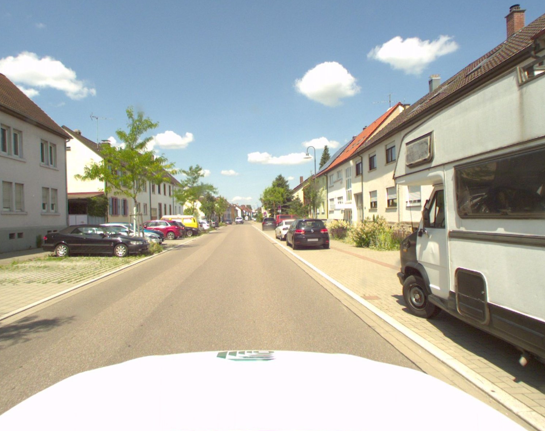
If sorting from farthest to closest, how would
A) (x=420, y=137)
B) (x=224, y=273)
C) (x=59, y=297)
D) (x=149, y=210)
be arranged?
1. (x=149, y=210)
2. (x=224, y=273)
3. (x=59, y=297)
4. (x=420, y=137)

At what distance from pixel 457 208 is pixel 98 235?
14.3 meters

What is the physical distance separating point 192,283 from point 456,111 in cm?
647

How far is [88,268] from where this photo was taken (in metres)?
11.4

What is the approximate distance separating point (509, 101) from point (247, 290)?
554 centimetres

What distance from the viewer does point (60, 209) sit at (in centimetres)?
2218

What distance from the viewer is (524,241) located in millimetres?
3156

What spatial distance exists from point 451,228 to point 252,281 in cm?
517

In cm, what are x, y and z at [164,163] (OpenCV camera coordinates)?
(-586, -274, 1836)

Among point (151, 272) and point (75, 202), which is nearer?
point (151, 272)

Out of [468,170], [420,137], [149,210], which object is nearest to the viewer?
[468,170]

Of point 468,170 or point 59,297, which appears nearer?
point 468,170

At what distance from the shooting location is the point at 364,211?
2981 centimetres

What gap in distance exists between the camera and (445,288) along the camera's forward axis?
4504 mm

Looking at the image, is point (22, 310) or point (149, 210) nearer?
point (22, 310)

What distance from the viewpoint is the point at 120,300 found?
668 cm

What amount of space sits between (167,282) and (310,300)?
12.6 ft

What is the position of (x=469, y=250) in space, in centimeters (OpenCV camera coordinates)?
(203, 36, 392)

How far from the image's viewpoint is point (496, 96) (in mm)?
3431

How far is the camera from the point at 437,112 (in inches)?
172

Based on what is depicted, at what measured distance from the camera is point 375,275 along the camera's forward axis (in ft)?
29.8

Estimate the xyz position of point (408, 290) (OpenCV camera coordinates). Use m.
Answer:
(2.06, 1.14, 5.66)

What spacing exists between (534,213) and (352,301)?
374cm
